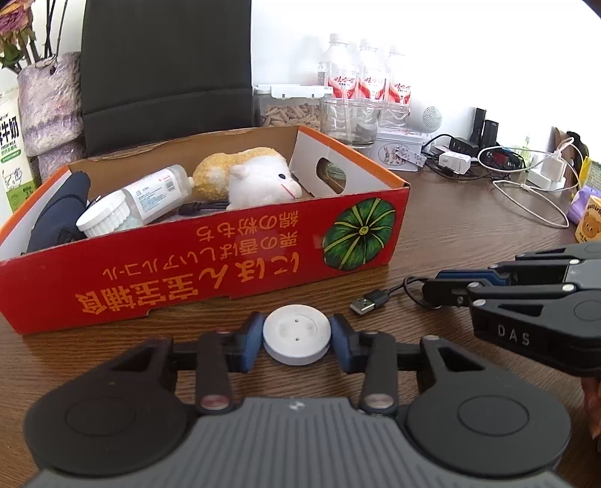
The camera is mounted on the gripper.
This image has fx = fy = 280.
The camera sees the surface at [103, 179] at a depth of 0.295 m.
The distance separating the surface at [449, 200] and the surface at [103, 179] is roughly 0.471 m.
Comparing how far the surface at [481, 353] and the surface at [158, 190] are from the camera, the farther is the surface at [158, 190].
